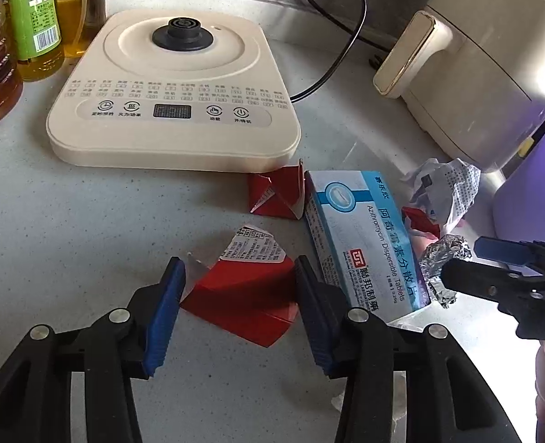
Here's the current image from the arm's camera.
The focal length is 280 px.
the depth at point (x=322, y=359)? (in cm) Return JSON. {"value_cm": 8.0}
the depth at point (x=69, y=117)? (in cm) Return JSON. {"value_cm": 12.9}
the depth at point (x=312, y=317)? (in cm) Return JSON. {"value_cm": 9.6}
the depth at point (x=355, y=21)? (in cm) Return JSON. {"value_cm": 31.5}
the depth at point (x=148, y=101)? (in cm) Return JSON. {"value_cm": 15.5}
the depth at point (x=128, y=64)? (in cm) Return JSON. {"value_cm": 16.8}
